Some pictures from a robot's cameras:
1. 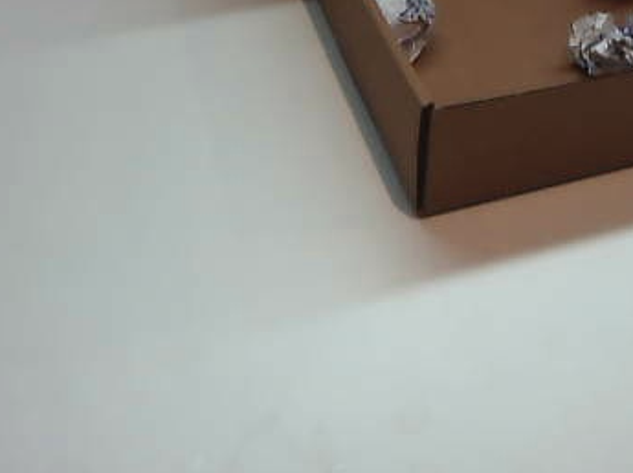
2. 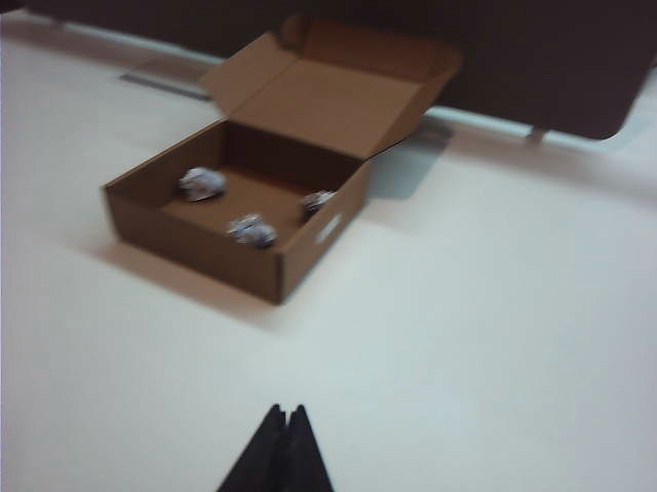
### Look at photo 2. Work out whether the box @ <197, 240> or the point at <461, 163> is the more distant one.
The point at <461, 163> is the more distant one.

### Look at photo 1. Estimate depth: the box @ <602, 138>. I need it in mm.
Looks like 340 millimeters.

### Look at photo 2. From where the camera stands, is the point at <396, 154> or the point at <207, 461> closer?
The point at <207, 461>, I think.

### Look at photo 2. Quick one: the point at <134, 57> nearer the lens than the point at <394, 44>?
No.

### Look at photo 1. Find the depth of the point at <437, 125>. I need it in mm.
Estimated at 306 millimeters.

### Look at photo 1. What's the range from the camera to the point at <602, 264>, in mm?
329 millimeters or so.

